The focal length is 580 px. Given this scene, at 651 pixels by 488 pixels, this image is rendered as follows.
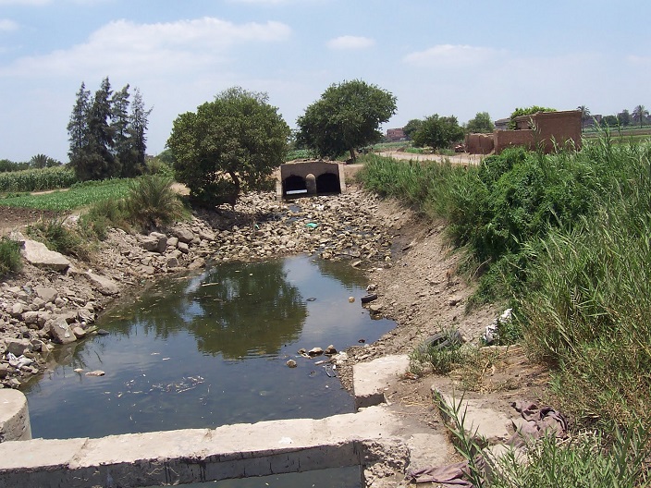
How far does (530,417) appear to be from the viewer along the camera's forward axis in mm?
4207

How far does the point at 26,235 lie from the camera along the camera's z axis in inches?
587

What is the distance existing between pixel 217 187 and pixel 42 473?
66.4ft

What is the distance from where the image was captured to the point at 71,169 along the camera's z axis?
142ft

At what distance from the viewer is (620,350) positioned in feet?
12.8

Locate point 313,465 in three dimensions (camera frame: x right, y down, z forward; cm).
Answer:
(-10, 179, 470)

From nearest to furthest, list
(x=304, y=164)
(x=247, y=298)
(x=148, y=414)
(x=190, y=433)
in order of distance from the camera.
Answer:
(x=190, y=433) < (x=148, y=414) < (x=247, y=298) < (x=304, y=164)

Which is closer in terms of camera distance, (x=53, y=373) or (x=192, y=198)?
(x=53, y=373)

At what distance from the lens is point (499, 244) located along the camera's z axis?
391 inches

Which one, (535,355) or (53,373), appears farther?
(53,373)

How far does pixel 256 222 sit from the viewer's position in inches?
972

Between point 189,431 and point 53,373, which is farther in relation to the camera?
point 53,373

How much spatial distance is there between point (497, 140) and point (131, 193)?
12.3m

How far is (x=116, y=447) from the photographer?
493 centimetres

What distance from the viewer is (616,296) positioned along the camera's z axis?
4.32 m

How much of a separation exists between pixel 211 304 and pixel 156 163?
3581 centimetres

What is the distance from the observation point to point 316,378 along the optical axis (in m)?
9.01

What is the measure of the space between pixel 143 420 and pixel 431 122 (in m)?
37.5

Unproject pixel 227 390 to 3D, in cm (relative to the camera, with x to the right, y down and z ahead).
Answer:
(-148, 222, 883)

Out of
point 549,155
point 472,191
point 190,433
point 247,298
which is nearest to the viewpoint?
point 190,433

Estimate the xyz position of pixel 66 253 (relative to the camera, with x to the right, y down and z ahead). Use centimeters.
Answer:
(-680, 25, 1527)

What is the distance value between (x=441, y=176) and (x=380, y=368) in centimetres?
1211

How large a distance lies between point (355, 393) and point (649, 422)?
3.06 m
